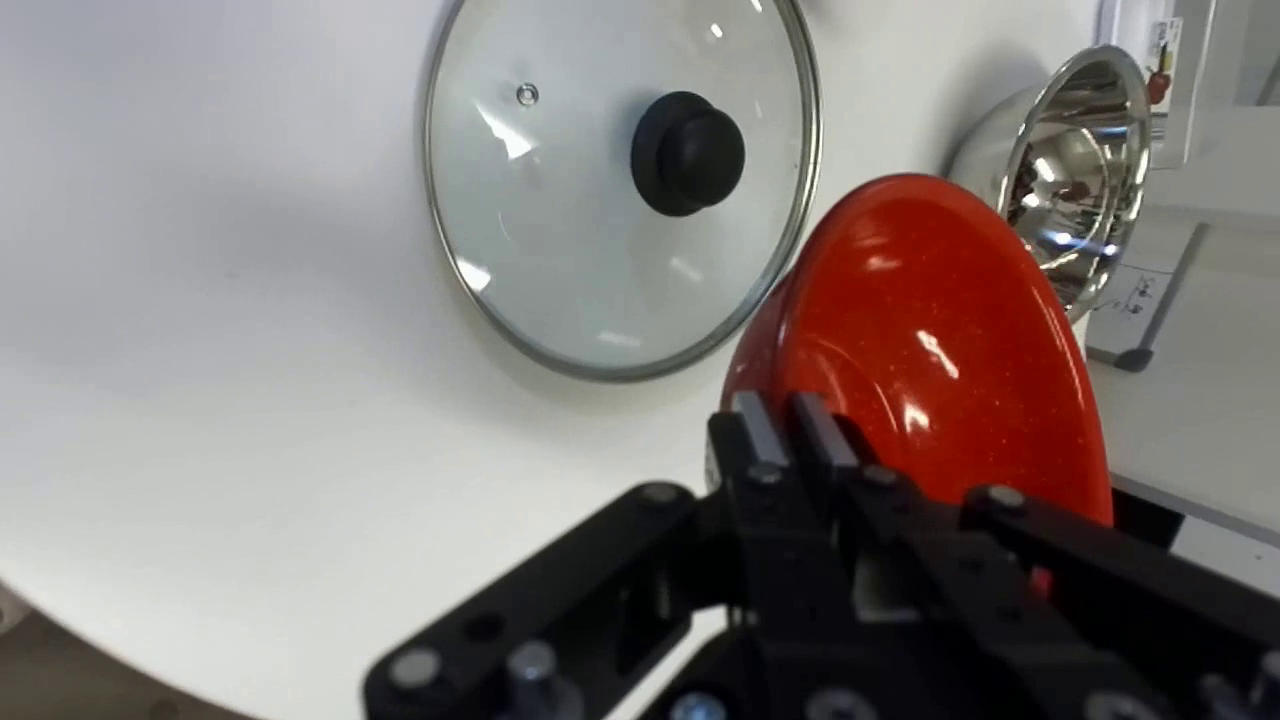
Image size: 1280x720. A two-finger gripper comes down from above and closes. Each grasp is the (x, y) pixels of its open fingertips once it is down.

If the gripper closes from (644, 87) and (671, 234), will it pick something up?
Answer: Yes

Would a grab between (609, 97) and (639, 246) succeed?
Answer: No

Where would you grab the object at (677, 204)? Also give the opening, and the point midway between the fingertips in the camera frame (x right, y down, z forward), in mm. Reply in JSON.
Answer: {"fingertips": [[663, 233], [675, 74]], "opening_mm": 76, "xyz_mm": [15, -101, 366]}

